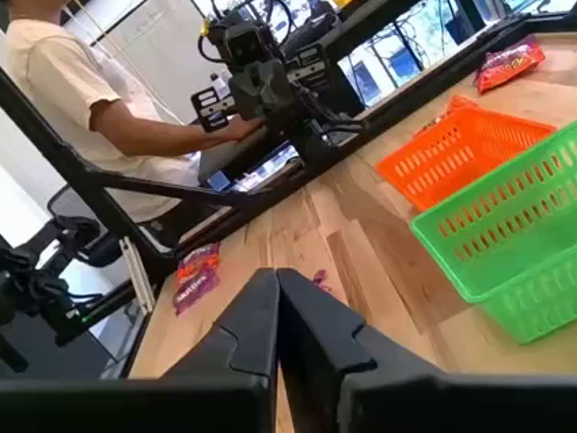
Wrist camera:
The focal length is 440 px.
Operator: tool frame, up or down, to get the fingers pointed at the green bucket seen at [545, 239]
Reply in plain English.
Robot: Move the gripper down.
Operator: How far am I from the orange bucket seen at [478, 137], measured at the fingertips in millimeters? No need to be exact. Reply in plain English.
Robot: 422 millimeters.
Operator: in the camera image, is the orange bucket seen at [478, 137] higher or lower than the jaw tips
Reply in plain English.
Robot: The orange bucket seen at [478, 137] is higher in the camera image.
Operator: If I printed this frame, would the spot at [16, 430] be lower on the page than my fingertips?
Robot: Yes.
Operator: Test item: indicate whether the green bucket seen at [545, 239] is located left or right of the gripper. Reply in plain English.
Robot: Should be right.
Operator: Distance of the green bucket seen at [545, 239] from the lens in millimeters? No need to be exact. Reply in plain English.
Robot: 320 millimeters or so.
